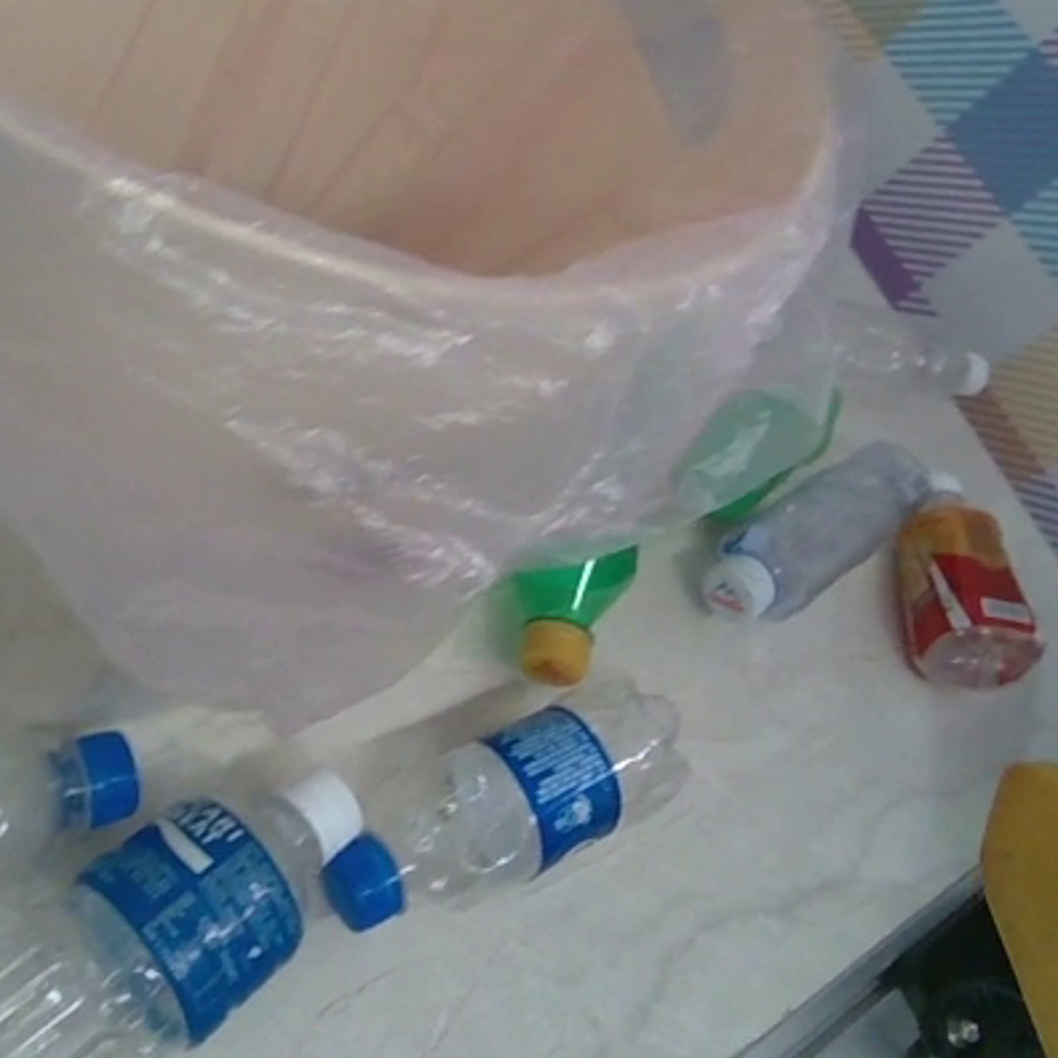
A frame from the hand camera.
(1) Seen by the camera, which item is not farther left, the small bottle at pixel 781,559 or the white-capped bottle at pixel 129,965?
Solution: The small bottle.
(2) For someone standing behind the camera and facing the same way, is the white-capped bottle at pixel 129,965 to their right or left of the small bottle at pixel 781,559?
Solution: Left.
